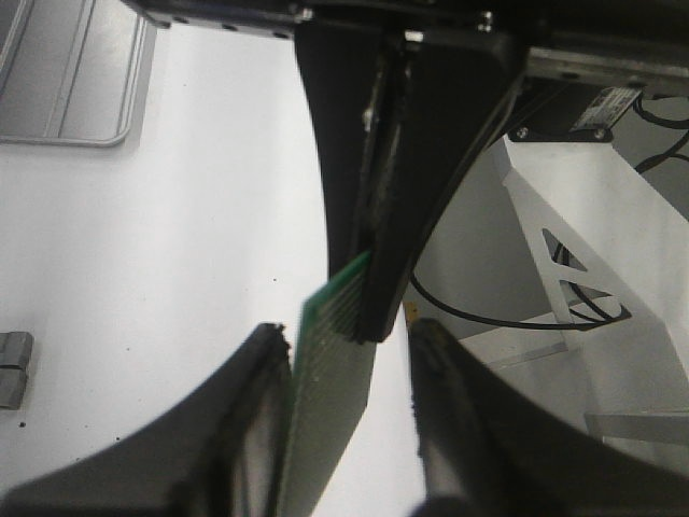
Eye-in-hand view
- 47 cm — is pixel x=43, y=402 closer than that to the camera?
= Yes
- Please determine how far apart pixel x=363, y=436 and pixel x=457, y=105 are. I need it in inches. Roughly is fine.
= 9
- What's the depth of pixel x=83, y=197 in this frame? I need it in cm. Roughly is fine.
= 34
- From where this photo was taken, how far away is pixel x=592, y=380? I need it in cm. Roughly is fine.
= 54
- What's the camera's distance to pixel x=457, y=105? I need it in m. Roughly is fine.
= 0.11
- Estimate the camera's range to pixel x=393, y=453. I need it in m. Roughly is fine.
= 0.30
